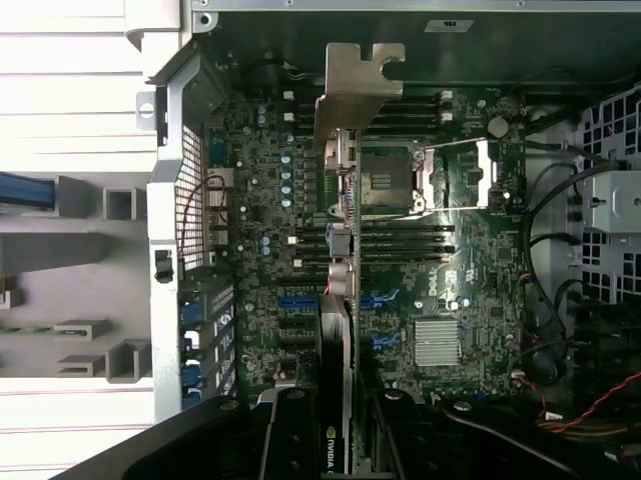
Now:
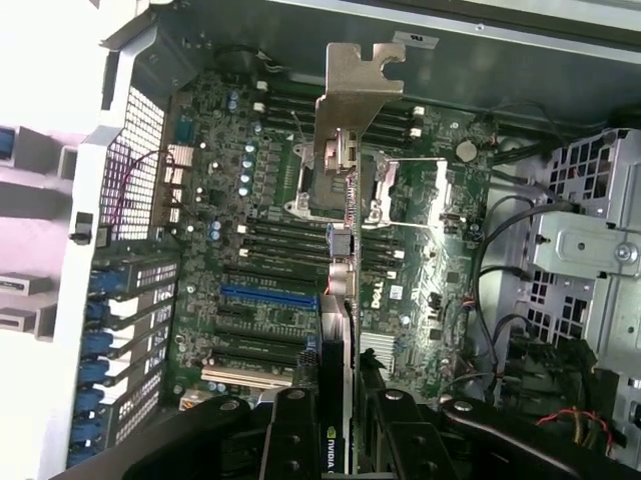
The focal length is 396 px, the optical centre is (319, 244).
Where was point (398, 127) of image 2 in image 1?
[427, 114]
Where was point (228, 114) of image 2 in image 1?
[258, 129]
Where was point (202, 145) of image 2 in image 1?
[239, 164]
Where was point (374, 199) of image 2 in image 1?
[415, 189]
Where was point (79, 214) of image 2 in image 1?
[157, 252]
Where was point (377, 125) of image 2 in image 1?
[404, 115]
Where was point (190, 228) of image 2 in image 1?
[240, 248]
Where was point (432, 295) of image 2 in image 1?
[487, 274]
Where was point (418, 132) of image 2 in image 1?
[449, 116]
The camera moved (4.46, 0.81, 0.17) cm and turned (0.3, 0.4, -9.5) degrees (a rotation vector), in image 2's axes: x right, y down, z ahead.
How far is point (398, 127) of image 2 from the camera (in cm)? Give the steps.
Same point in image 1: (427, 114)
Lens distortion: small
With the camera's turn undone = (427, 114) rotated by (-0.3, -0.4, 9.5) degrees = (444, 136)
Disparity in x = 444 - 398 = 46 px
Pixels from centre = 444 - 319 = 125 px
Depth = (focal length * move right - pixels from centre * move ahead) / disparity = (396 * 4.46 - 125 * 0.17) / 46 = (1766.16 - 21.25) / 46 = 1744.91 / 46 = 37.9 cm
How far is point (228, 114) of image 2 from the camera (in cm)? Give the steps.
Same point in image 1: (258, 129)
Lens distortion: small
With the camera's turn undone = (258, 129) rotated by (-0.3, -0.4, 9.5) degrees = (275, 122)
Disparity in x = 275 - 228 = 47 px
Pixels from centre = 275 - 319 = -44 px
Depth = (focal length * move right - pixels from centre * move ahead) / disparity = (396 * 4.46 - (-44) * 0.17) / 47 = (1766.16 - (-7.48)) / 47 = 1773.64 / 47 = 37.7 cm
